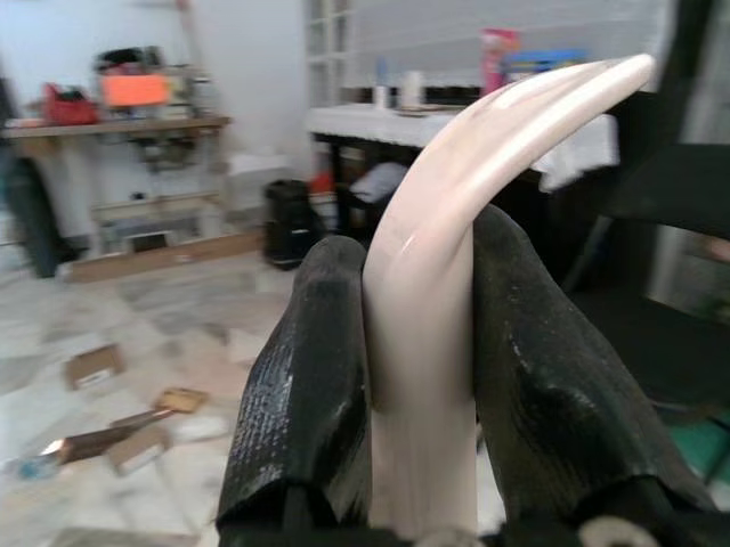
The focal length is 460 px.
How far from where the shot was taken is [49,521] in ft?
3.171

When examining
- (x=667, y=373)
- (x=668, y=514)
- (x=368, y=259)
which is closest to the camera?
(x=668, y=514)

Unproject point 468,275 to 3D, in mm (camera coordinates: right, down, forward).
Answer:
(16, 1, 72)

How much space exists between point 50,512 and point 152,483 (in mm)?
199

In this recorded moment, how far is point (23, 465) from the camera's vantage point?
107.8 centimetres

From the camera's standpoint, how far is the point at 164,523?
95.4 centimetres

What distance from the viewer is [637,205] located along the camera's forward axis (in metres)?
0.971

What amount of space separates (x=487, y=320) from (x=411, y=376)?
0.71 inches

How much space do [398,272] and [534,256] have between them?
0.023 metres

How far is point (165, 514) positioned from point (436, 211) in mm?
1137

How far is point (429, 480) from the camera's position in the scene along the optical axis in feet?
0.287

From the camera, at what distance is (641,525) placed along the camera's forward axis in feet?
0.187

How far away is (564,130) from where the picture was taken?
0.065m

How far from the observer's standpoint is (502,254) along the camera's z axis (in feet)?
0.238

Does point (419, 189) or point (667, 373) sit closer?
point (419, 189)

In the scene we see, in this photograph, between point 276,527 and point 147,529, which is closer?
point 276,527

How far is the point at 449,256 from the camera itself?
0.068 meters

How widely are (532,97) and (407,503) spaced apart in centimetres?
7.7

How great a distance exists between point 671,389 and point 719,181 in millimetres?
406

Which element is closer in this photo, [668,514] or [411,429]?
[668,514]

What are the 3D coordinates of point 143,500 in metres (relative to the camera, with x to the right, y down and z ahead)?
(-0.484, 0.514, 1.006)

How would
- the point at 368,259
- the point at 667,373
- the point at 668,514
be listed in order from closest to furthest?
the point at 668,514 → the point at 368,259 → the point at 667,373

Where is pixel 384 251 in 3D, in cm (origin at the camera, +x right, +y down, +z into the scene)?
(0.3, -0.2, 7.3)
